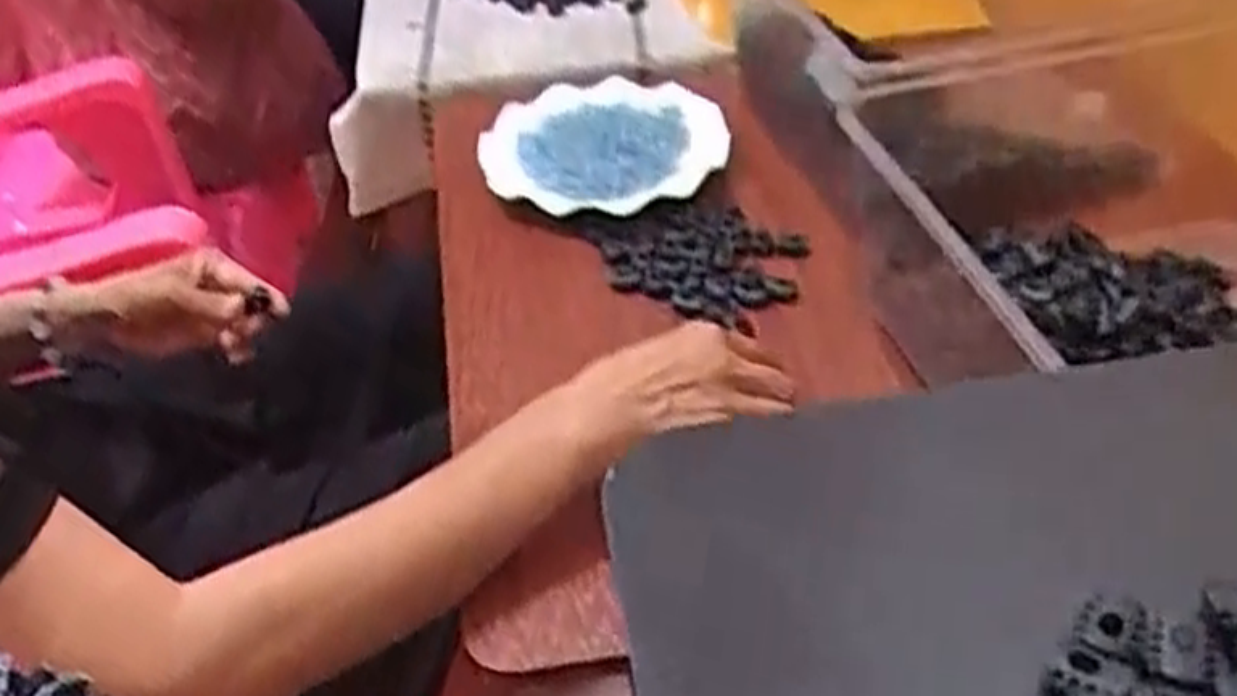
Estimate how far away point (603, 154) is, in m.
0.935
